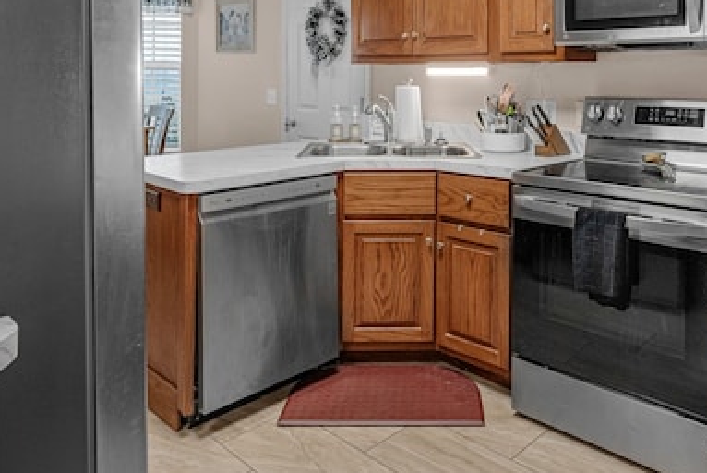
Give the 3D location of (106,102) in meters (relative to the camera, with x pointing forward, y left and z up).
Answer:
(1.11, 0.37, 0.20)

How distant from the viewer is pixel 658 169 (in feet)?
8.29

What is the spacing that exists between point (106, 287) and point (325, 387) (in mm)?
1919

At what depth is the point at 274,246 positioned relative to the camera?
277 cm

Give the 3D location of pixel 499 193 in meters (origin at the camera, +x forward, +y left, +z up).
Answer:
(2.70, -0.56, 0.17)

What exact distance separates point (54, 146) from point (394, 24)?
261cm

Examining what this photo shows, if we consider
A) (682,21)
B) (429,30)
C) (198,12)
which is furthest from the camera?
(198,12)

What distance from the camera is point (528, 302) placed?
8.47ft

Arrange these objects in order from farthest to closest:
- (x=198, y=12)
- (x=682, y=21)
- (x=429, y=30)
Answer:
(x=198, y=12), (x=429, y=30), (x=682, y=21)

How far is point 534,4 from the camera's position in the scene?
2817 millimetres

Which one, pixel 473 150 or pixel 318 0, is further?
pixel 318 0

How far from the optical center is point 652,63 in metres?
2.79

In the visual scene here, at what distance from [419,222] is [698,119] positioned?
117 cm

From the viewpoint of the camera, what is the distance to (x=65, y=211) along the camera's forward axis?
1076 millimetres

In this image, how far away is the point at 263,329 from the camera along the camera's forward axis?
9.15 ft

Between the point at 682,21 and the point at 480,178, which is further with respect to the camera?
the point at 480,178

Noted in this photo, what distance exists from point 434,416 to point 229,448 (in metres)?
0.73

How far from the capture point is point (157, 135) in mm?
5724

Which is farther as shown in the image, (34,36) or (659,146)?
(659,146)

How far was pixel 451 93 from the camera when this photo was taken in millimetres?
3708

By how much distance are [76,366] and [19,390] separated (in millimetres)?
80

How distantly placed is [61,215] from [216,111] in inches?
186

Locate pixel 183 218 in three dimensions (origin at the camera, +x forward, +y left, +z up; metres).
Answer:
(2.54, 0.57, 0.06)
